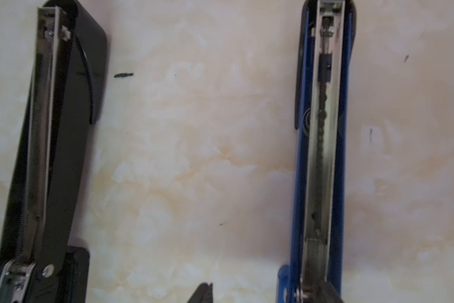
Seen from the reverse side of a transparent slide of this photo, which side of the black stapler at column 50, row 133 is the blue stapler at column 324, row 133 on: left or right?
Answer:
Left
After exchanging the two side halves of this picture, would the right half contain the blue stapler at column 324, row 133?
Answer:
No
